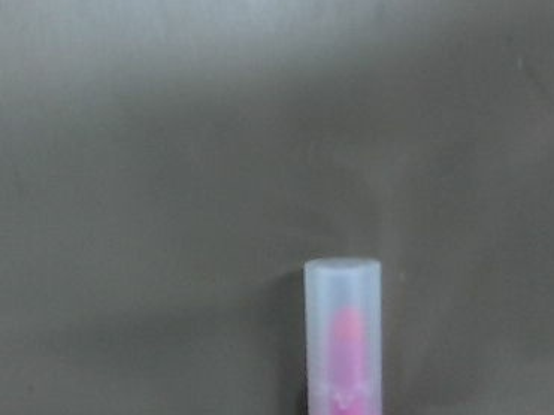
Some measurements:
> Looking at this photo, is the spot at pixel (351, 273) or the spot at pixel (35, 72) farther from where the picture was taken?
spot at pixel (35, 72)
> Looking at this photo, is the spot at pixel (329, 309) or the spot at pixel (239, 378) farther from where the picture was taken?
spot at pixel (239, 378)
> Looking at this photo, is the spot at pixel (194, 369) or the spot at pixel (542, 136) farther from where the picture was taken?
spot at pixel (194, 369)
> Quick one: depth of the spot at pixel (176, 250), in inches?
6.4
